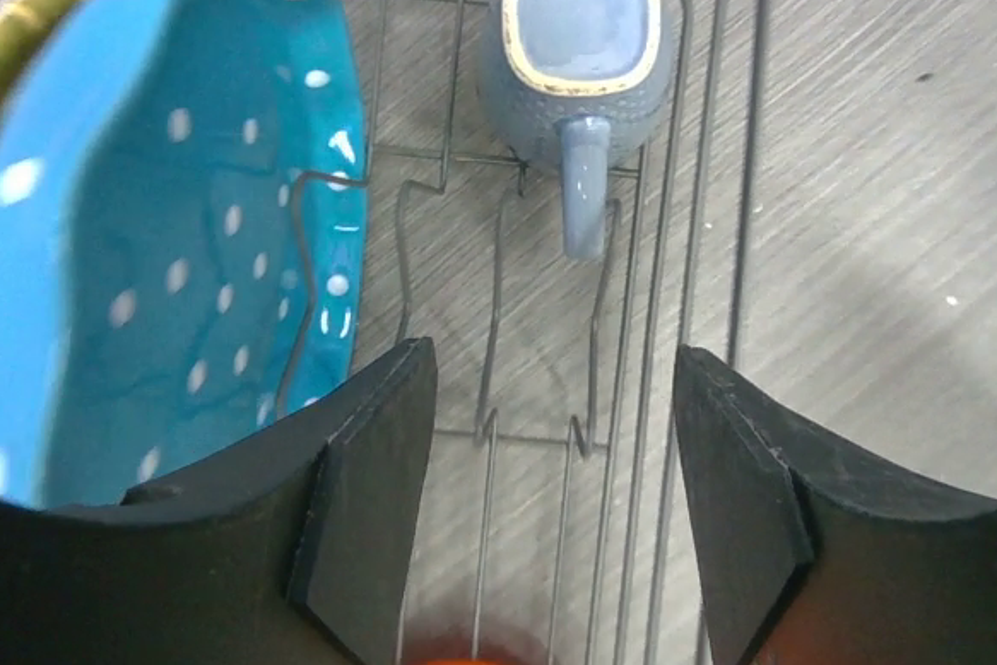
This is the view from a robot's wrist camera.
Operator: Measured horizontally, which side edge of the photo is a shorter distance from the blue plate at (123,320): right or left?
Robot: Left.
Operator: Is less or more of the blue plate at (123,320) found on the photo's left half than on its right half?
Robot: More.
